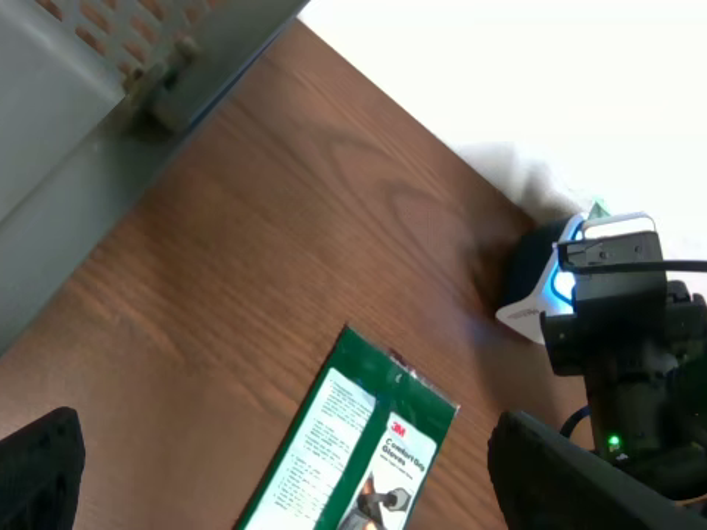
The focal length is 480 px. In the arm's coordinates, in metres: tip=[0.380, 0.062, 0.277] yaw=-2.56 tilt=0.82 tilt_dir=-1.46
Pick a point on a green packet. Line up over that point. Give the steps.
Green packet: pixel (360, 448)
Going straight down, the gripper lands at: (112, 401)
Gap right in the picture ≈ 0.202 m
Gap up in the picture ≈ -0.038 m
Picture right, in the arm's axes = (cos(yaw), sin(yaw)) = (cos(-2.56), sin(-2.56)) = (-0.836, -0.549)
Picture up, in the arm's axes = (-sin(yaw), cos(yaw)) = (0.549, -0.836)
Move = gap right * picture right + gap up * picture up = 0.202 * (-0.836, -0.549) + (-0.038) * (0.549, -0.836) = (-0.190, -0.079) m
New position = tip + move = (0.380, 0.062) + (-0.190, -0.079) = (0.190, -0.017) m
Distance to move = sqrt((-0.190)^2 + (-0.079)^2) = 0.206 m
Lined up to begin with (within 0.02 m)? 0.206 >= 0.02, so no
